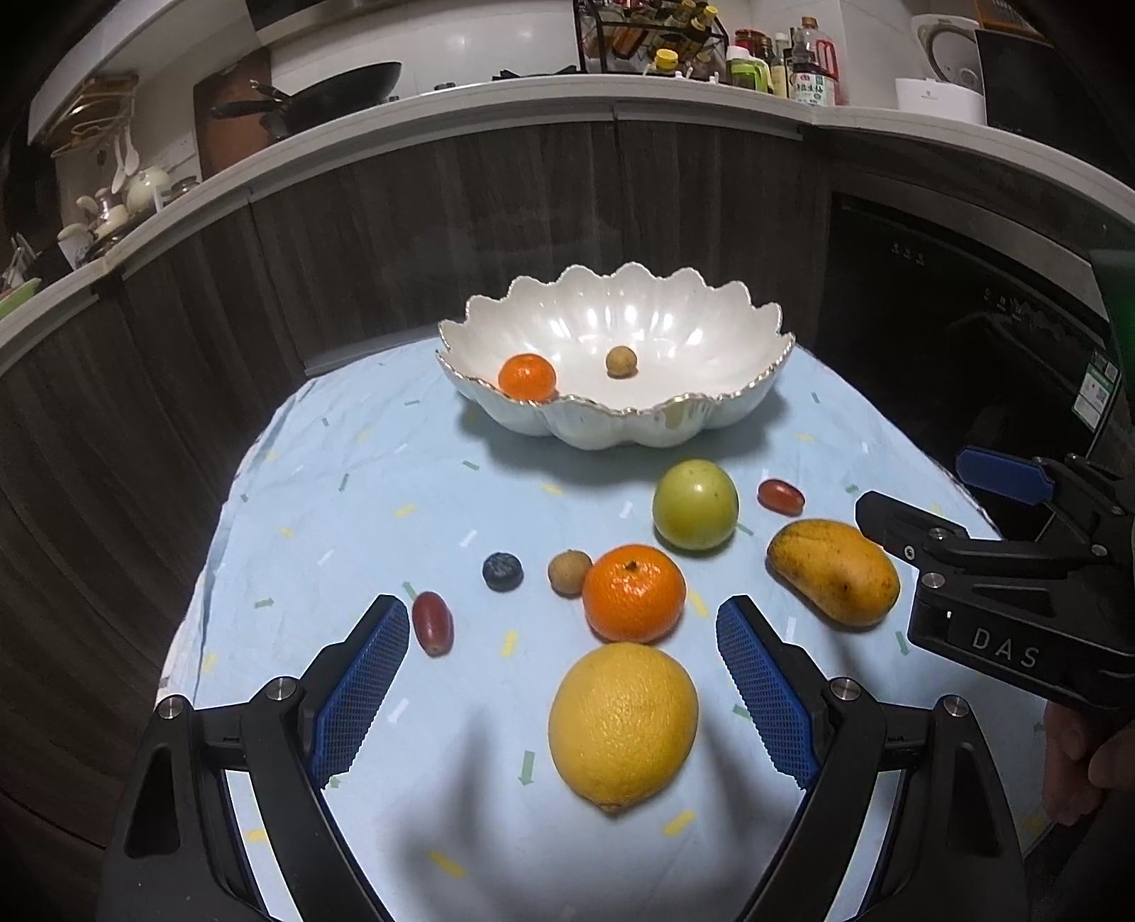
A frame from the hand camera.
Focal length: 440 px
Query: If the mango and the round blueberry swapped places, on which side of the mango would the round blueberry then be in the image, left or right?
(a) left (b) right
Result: (b)
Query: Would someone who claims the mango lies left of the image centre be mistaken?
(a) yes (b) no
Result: (a)
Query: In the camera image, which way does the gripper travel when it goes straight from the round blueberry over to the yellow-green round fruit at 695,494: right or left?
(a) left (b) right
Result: (b)
